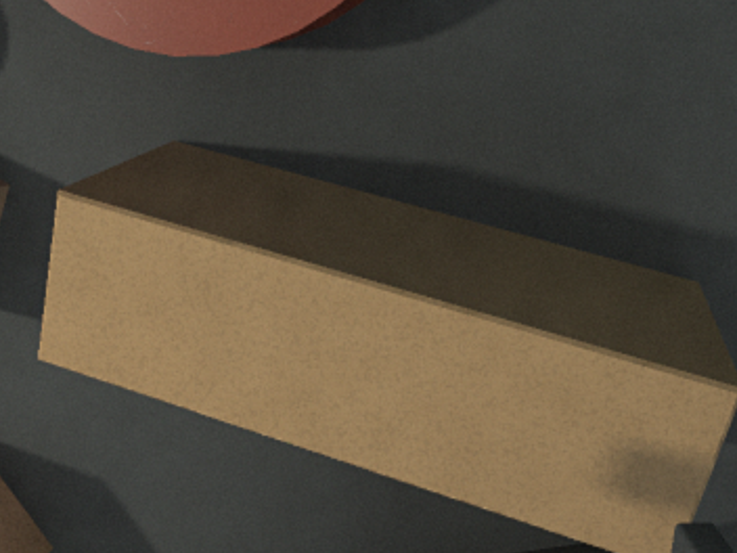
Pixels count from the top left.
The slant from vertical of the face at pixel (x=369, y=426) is 90 deg.
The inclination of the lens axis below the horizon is 68 deg.
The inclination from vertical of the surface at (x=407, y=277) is 0 deg.
